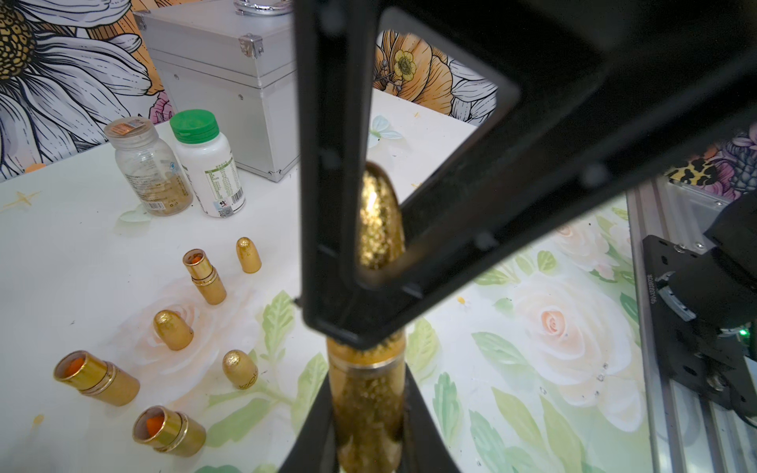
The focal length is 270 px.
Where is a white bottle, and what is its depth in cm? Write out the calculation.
Location: (211, 164)
Opposite edges: (187, 173), (231, 151)
Apparent size = sqrt((231 - 187)^2 + (173 - 151)^2) = 49 px
True size: about 4.9 cm
Distance from the camera = focal length * true size / apparent size = 270 * 4.9 / 49 = 27.0 cm
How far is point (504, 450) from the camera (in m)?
0.203
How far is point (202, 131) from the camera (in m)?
0.261
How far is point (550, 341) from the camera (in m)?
0.265
